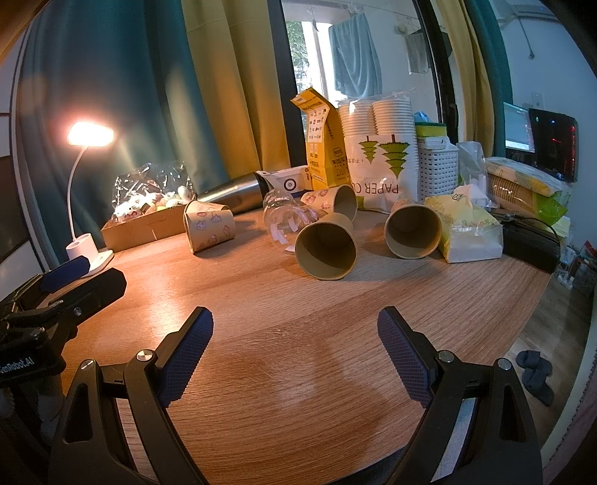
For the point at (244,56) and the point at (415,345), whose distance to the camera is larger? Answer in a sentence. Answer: Of the point at (244,56) and the point at (415,345), the one sitting further away is the point at (244,56).
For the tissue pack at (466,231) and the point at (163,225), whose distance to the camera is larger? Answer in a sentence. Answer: Of the tissue pack at (466,231) and the point at (163,225), the one sitting further away is the point at (163,225).
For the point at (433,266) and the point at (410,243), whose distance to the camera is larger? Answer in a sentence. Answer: Of the point at (433,266) and the point at (410,243), the one sitting further away is the point at (410,243).
